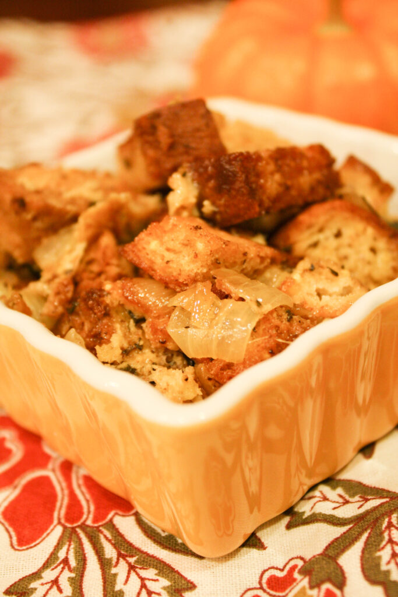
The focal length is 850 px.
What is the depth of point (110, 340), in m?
0.191
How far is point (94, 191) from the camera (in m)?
0.232
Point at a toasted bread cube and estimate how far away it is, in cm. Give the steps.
Position in the image: (253, 183)
Edges: (167, 197), (335, 171)
Span in pixels = √((335 - 167)² + (197 - 171)²) = 170 px
Real span ≈ 4.2 cm
Depth = focal length · real span / span in pixels = 850 · 4.2 / 170 = 21.0 cm
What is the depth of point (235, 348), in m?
0.178
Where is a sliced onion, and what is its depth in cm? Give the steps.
Position in the image: (211, 325)
Edges: (171, 303), (248, 338)
Span in pixels = √((248 - 171)² + (338 - 303)²) = 85 px
Real span ≈ 1.8 cm
Depth = focal length · real span / span in pixels = 850 · 1.8 / 85 = 18.0 cm
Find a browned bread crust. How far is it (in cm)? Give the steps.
Position in the image: (195, 252)
Edges: (121, 249), (287, 256)
Span in pixels = √((287 - 121)² + (256 - 249)²) = 166 px
Real span ≈ 3.7 cm
Depth = focal length · real span / span in pixels = 850 · 3.7 / 166 = 18.9 cm
